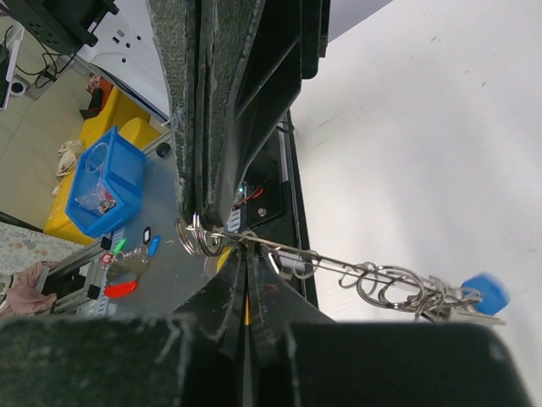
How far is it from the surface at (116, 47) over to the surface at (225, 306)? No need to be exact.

about 446 millimetres

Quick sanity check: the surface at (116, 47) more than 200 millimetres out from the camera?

yes

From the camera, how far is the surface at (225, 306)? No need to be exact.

about 82 millimetres

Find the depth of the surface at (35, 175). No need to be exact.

about 2633 millimetres

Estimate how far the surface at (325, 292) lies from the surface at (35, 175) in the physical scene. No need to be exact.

about 2860 millimetres

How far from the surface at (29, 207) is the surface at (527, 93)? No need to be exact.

about 2900 millimetres

